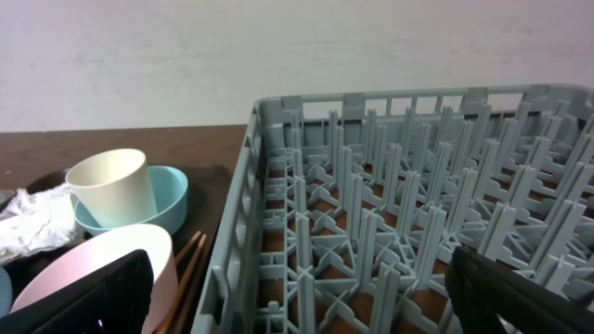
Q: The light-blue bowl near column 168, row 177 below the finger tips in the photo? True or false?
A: False.
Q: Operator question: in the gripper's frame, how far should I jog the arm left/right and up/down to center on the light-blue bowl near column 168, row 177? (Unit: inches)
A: Shift 6.3in to the left and 3.9in down.
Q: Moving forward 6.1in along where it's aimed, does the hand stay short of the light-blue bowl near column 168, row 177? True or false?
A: True
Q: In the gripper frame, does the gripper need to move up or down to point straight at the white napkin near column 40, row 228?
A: The gripper should go down.
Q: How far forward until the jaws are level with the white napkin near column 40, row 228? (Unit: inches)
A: The white napkin near column 40, row 228: 7.4in.
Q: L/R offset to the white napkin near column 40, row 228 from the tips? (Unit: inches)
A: 10.7in to the left, more or less.
